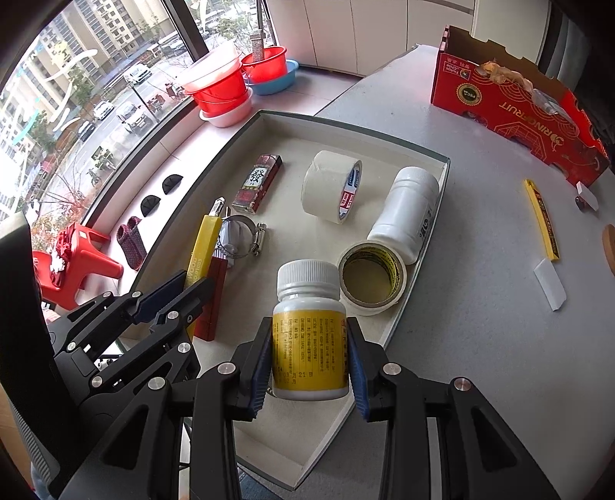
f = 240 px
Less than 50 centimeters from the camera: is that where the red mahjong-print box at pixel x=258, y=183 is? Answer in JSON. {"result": true}
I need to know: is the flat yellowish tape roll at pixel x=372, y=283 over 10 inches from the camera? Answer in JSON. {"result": false}
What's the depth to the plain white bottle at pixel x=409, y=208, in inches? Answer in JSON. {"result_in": 5.9}
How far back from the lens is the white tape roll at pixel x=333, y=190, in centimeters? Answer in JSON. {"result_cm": 15.1}
